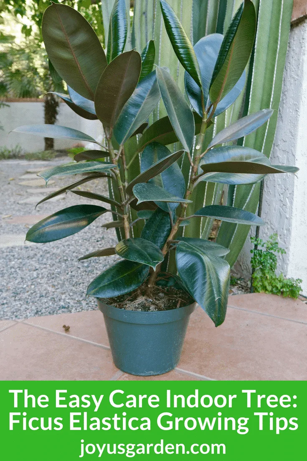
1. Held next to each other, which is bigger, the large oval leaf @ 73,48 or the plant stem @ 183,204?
plant stem
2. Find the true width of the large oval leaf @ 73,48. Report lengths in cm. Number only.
12
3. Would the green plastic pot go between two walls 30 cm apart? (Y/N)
Y
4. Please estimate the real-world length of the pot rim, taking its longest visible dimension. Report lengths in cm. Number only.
24
